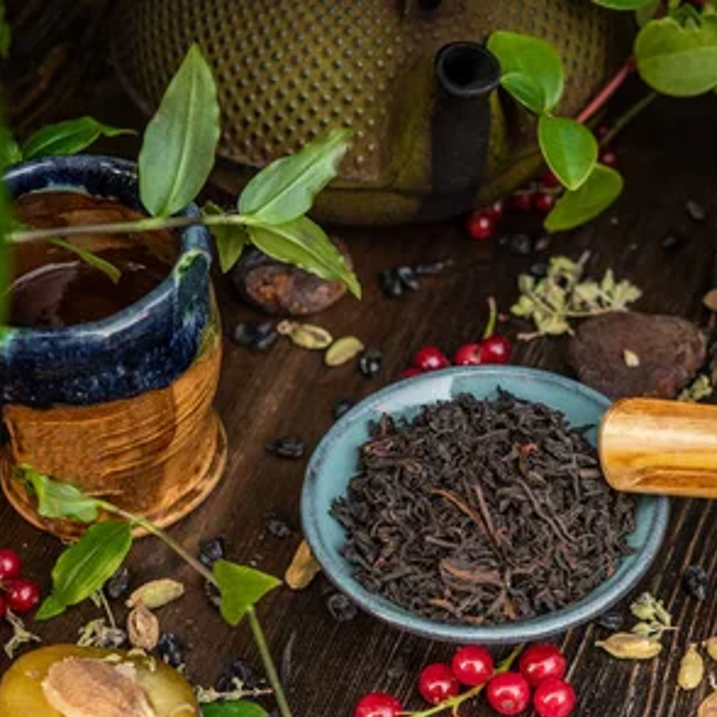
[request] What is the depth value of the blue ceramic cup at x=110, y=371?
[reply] 560 millimeters
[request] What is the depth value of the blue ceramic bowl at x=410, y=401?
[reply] 614 millimeters
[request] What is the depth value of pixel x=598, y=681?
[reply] 581 millimeters
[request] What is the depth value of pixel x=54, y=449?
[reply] 577 millimeters
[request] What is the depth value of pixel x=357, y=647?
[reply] 589 millimeters
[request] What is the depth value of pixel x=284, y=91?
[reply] 630 millimeters
